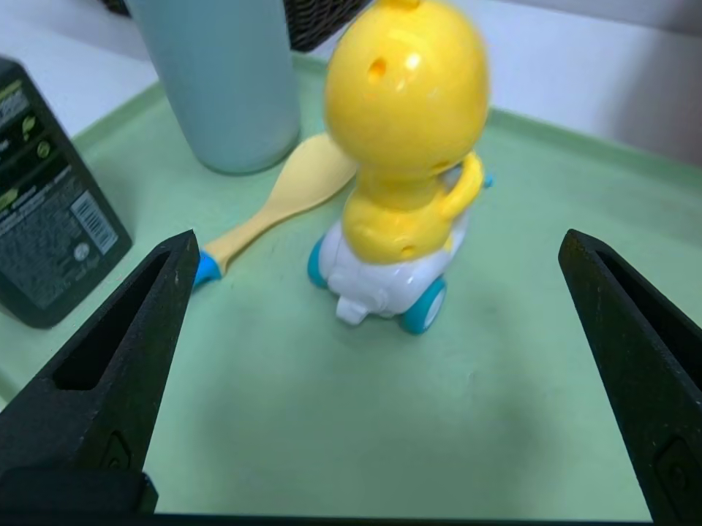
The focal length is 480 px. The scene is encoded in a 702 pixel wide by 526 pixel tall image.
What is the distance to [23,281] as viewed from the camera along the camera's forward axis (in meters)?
0.19

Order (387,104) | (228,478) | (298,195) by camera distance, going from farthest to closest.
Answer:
(298,195) > (228,478) > (387,104)

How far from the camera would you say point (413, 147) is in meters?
0.14

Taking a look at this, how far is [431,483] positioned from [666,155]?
21.8 cm

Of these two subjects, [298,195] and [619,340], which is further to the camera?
[298,195]

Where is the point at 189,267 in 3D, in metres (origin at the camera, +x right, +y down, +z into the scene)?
(-0.041, 0.001, 0.120)

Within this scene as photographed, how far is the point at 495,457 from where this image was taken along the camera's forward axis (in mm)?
172

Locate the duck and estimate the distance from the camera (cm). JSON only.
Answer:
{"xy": [406, 146], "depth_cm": 13.9}

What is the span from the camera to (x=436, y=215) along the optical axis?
174 mm

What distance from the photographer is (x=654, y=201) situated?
23.8 centimetres

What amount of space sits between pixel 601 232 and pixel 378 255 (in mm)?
122

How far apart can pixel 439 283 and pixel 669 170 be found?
0.15 metres

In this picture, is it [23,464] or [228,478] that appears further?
[228,478]

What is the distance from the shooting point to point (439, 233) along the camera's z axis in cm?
17.8

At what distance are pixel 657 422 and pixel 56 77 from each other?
0.43 m

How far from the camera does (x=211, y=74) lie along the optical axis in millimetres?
216

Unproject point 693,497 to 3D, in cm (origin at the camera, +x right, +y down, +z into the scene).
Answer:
(5.4, 3.7, 7.5)

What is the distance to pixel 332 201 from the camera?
0.25m
